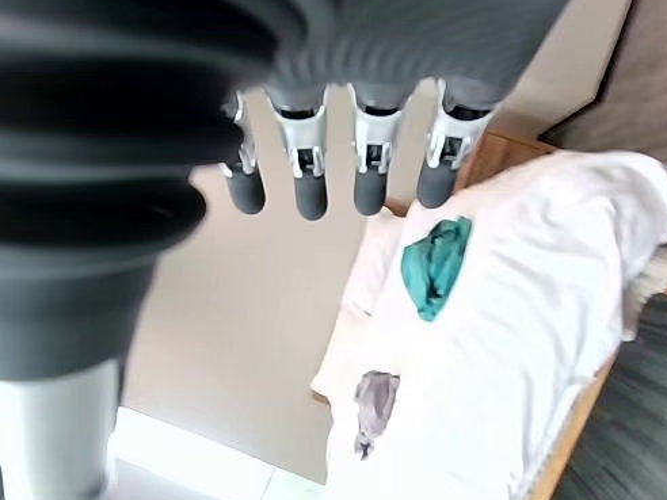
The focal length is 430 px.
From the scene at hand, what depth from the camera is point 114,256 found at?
0.06 metres

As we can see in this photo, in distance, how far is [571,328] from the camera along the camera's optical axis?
696 mm

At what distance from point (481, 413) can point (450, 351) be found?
115 millimetres

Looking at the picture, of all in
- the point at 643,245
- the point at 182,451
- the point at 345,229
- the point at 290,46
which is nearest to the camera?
the point at 290,46

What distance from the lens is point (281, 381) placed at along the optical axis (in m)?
1.79

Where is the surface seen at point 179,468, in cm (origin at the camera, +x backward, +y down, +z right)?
(-199.4, 105.9, -74.6)

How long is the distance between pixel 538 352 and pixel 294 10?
75.9 centimetres

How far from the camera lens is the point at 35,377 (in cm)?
6.4

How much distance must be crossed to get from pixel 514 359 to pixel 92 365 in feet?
2.48

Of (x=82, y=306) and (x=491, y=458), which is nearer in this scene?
(x=82, y=306)

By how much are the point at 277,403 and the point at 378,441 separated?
41.77 inches

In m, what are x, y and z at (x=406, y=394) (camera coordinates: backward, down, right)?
(-0.817, 0.280, 0.140)

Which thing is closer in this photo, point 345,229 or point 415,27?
point 415,27

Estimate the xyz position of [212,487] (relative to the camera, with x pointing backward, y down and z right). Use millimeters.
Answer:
(-1993, 1150, -588)

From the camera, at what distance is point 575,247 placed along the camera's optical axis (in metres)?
0.70

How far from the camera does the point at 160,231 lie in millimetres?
67

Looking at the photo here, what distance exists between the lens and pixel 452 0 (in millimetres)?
76

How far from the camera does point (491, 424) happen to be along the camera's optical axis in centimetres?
72.7

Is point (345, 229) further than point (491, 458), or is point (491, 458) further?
point (345, 229)

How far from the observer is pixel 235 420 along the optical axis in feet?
6.07

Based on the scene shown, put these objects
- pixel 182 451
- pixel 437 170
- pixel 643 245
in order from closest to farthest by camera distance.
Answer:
pixel 437 170 < pixel 643 245 < pixel 182 451

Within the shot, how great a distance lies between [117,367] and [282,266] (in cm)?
163.5

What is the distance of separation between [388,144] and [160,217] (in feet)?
0.38
